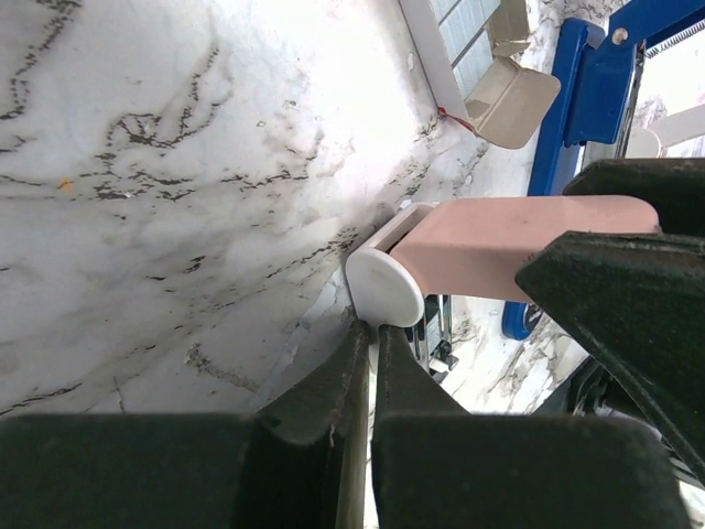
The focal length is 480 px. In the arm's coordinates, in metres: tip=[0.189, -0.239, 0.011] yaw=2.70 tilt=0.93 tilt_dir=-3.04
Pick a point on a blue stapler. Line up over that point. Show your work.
Blue stapler: pixel (599, 57)
Going straight down, the gripper lands at: (375, 330)
Offset right in the picture ~ 0.123 m
Offset up in the picture ~ 0.077 m
Picture right, in the arm's axes = (cos(yaw), sin(yaw)) = (cos(2.70), sin(2.70)) = (-0.904, 0.427)
Picture up, in the arm's axes = (-sin(yaw), cos(yaw)) = (-0.427, -0.904)
Move = offset right * picture right + offset up * picture up = 0.123 * (-0.904, 0.427) + 0.077 * (-0.427, -0.904) = (-0.144, -0.017) m
Target = tip + move = (0.189, -0.239) + (-0.144, -0.017) = (0.045, -0.256) m
Distance to move = sqrt((-0.144)**2 + (-0.017)**2) = 0.145 m
Lined up to begin with (within 0.02 m)? 0.145 >= 0.02, so no
